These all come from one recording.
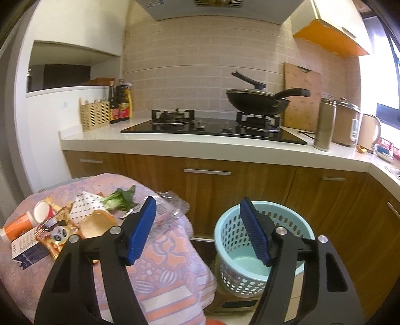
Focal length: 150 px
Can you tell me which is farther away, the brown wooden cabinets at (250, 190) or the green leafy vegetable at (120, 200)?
The brown wooden cabinets are deeper.
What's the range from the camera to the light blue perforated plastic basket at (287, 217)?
396 mm.
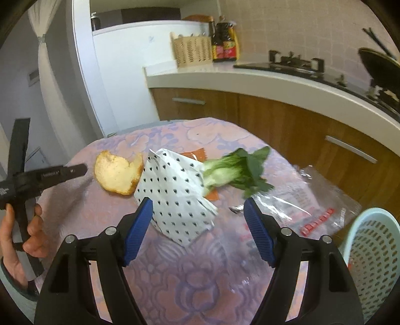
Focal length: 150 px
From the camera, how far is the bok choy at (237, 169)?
It's about 180 mm away.
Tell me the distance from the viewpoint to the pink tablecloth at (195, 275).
Around 121 mm.
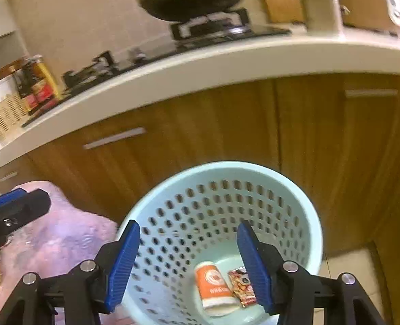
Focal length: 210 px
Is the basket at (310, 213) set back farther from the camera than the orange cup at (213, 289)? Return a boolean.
False
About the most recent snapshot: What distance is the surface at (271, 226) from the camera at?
It's 337 mm away.
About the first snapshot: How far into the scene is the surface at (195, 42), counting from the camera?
Roughly 782 mm from the viewpoint.
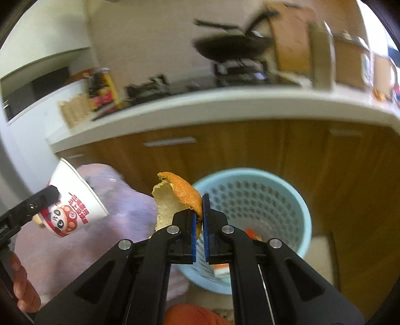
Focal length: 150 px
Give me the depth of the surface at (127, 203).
It's about 284 mm away.
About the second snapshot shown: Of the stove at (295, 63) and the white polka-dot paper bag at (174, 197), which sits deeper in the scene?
The stove, I'd say.
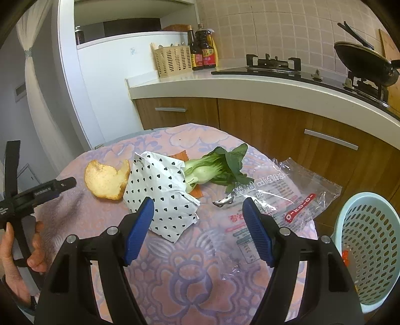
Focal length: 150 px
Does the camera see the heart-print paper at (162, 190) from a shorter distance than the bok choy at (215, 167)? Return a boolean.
True
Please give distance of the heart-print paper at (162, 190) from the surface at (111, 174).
Roughly 169 mm in a straight line.
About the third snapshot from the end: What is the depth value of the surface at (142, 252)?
297 mm or so.
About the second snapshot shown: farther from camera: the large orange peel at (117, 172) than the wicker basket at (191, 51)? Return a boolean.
False
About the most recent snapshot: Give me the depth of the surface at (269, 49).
It's about 600 mm away.
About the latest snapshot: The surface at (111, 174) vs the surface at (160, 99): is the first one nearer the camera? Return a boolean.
True
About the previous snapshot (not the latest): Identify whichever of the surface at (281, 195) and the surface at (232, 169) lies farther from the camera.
The surface at (232, 169) sits farther back.
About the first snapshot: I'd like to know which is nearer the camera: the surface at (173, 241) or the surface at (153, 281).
The surface at (153, 281), by the look of it.
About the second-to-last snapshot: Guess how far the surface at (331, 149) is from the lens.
It's roughly 316 mm from the lens.
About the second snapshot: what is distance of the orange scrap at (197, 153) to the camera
Its depth is about 209 mm.
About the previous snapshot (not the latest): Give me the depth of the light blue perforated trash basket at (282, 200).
Depth: 300 mm.
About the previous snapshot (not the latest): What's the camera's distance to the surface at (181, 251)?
Its depth is about 66 mm.
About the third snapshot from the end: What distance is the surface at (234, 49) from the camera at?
Depth: 259 mm.
